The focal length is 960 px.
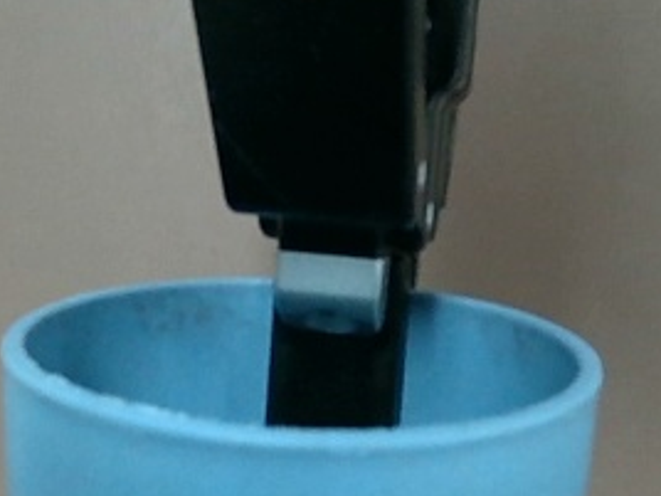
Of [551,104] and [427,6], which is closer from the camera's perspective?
[427,6]

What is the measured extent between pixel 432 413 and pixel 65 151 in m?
0.368

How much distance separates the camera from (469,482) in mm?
99

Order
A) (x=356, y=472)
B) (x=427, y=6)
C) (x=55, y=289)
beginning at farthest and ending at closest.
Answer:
1. (x=55, y=289)
2. (x=427, y=6)
3. (x=356, y=472)

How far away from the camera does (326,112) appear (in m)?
0.136

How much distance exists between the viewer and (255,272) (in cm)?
48.2

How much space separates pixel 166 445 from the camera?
94mm

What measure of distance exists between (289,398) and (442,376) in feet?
0.085

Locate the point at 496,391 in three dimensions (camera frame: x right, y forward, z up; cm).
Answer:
(2.7, 15.1, -2.3)

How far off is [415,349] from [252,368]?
0.090 feet

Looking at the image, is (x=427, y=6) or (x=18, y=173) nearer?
(x=427, y=6)

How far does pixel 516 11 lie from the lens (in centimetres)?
49.7

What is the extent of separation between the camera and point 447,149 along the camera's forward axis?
0.160 m

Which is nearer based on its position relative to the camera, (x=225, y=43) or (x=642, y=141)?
(x=225, y=43)

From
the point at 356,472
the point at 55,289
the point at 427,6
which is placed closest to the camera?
the point at 356,472

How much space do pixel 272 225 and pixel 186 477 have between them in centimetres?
6.6

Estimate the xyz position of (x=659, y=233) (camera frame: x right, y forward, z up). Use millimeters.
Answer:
(168, 482, 8)

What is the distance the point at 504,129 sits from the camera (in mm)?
489

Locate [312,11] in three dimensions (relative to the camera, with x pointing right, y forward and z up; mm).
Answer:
(-2, 128, 32)

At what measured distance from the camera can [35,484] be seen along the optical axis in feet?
0.347

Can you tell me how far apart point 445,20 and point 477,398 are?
6.0 cm

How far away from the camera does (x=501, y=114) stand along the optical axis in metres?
0.490
